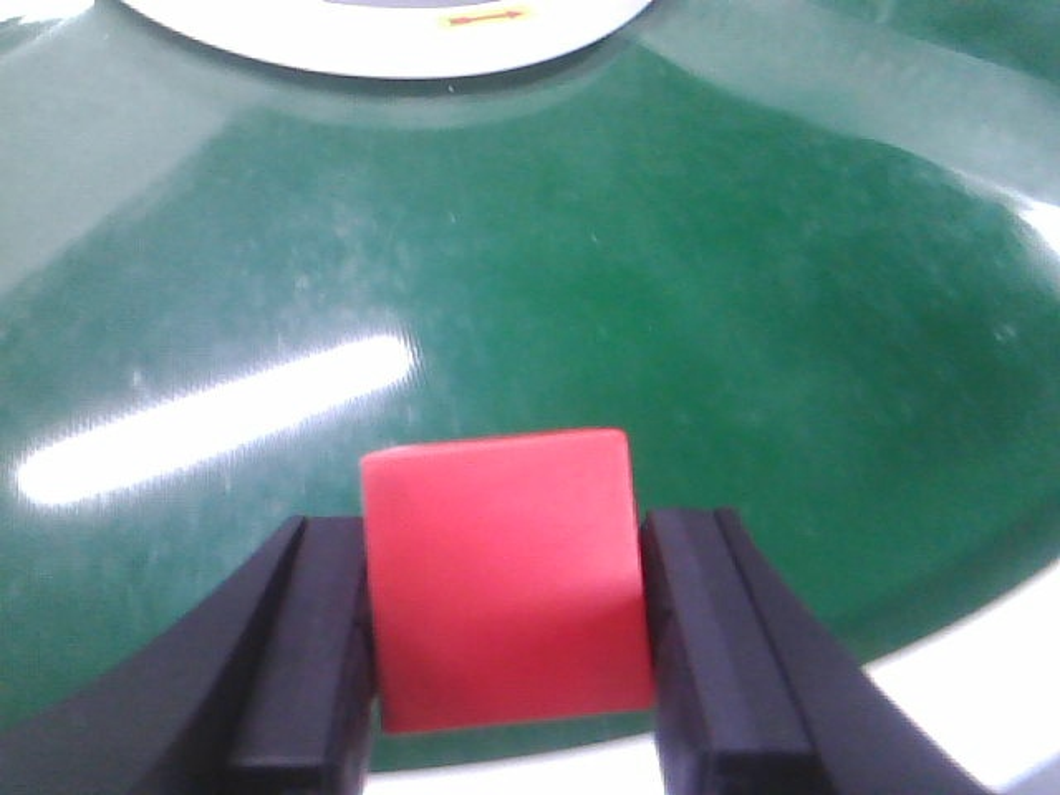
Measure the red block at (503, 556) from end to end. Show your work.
Actual size ≈ 3.7 cm
Endpoints: (491, 439), (520, 721)
Size in the image = √((520 - 491)² + (721 - 439)²) = 283 px
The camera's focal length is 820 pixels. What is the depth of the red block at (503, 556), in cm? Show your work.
Depth = focal length × actual size / size in the image = 820 × 3.7 / 283 = 10.7 cm
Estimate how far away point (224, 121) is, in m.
0.60
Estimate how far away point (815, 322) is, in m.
0.53
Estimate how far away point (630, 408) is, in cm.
48.1
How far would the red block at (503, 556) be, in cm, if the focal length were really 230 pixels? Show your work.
Depth = focal length × actual size / size in the image = 230 × 3.7 / 283 = 3.0 cm
